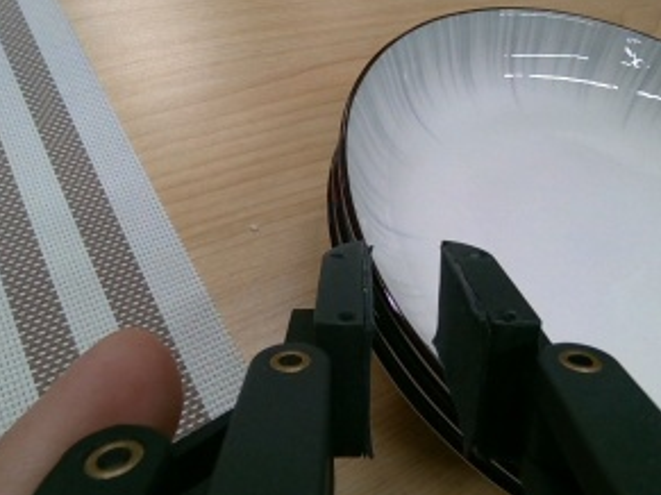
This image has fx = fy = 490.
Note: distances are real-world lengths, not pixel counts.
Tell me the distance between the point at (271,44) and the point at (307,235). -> ~106 mm
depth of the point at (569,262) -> It's roughly 147 mm from the lens.
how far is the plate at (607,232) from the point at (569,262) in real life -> approx 23 mm
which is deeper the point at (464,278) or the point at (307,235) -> That's the point at (307,235).
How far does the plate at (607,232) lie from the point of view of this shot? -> That's 158 mm.
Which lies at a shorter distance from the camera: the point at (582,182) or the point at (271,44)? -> The point at (582,182) sits closer.
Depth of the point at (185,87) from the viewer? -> It's roughly 201 mm from the lens.
